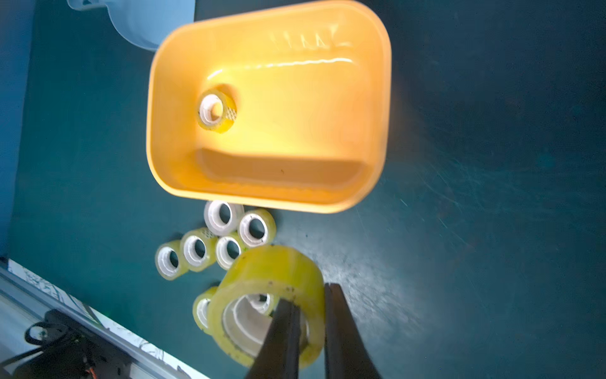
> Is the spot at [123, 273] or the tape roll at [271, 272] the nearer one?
The tape roll at [271, 272]
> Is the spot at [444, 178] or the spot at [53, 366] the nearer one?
The spot at [444, 178]
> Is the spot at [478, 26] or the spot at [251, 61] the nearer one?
The spot at [478, 26]
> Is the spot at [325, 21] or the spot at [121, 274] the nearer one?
The spot at [325, 21]
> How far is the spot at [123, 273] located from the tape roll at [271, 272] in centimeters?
About 37.6 cm
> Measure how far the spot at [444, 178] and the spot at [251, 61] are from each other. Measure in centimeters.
About 24.8 cm
